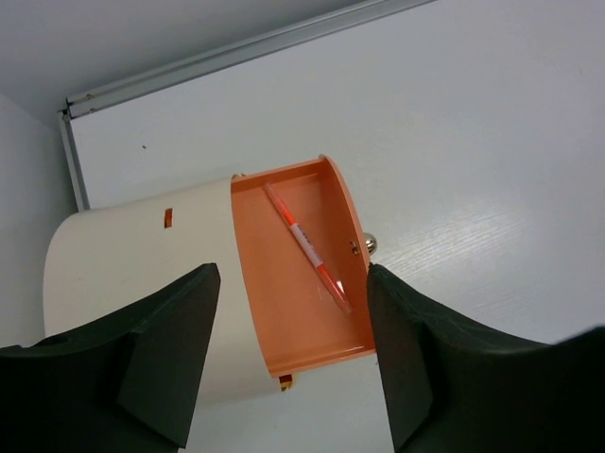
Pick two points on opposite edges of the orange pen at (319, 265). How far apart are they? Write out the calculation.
Real size ≈ 14.9 cm
Edge pixels: (266, 184), (350, 312)
Apparent size = √((350 − 266)² + (312 − 184)²) = 153 px
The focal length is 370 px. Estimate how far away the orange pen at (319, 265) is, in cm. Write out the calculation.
Depth = focal length × real size / apparent size = 370 × 14.9 / 153 = 36.0 cm
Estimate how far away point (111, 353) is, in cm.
7.0
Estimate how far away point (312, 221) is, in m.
0.366
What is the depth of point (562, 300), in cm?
52.2
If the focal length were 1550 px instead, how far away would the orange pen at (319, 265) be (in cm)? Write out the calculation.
Depth = focal length × real size / apparent size = 1550 × 14.9 / 153 = 150.9 cm
